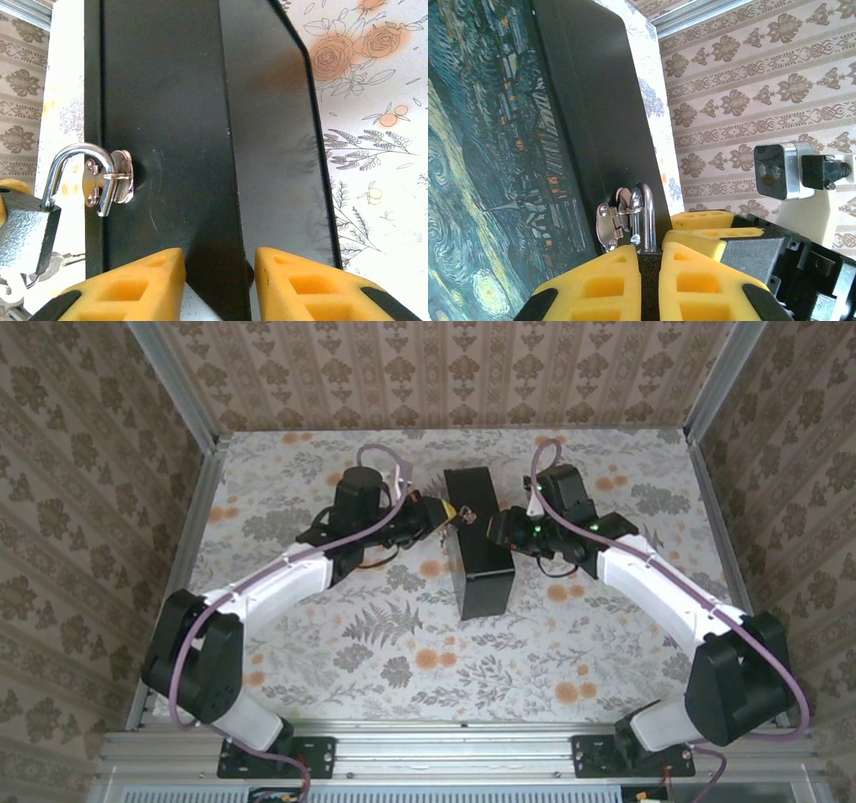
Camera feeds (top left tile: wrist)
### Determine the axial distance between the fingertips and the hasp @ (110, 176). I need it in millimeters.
For the fingertips to be even with the hasp @ (110, 176), the arm must advance 23 mm.

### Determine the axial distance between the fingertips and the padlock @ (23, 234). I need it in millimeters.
For the fingertips to be even with the padlock @ (23, 234), the arm must advance 10 mm.

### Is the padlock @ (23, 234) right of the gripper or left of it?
With the gripper as reference, the padlock @ (23, 234) sits to the left.

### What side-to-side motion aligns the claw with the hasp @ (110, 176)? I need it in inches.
Measured left/right from the fingertips, the hasp @ (110, 176) sits 1.7 in left.

